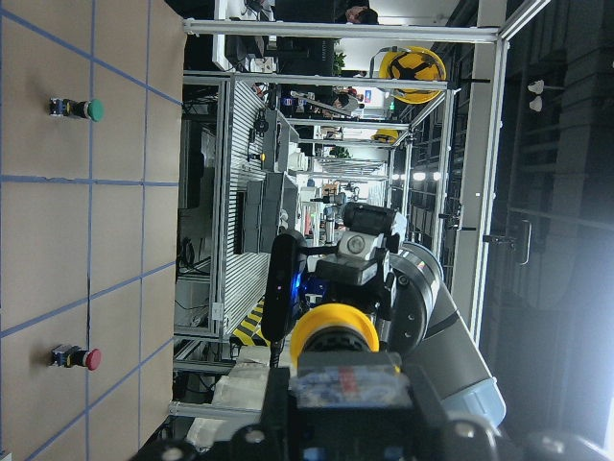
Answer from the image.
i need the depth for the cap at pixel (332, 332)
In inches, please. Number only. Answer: 7.1
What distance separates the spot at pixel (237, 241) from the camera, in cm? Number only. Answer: 206.9
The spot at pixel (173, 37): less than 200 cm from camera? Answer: Yes.
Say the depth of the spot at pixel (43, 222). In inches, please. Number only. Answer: 29.9
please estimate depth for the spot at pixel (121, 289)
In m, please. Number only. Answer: 1.047
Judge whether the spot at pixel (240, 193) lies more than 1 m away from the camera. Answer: Yes.
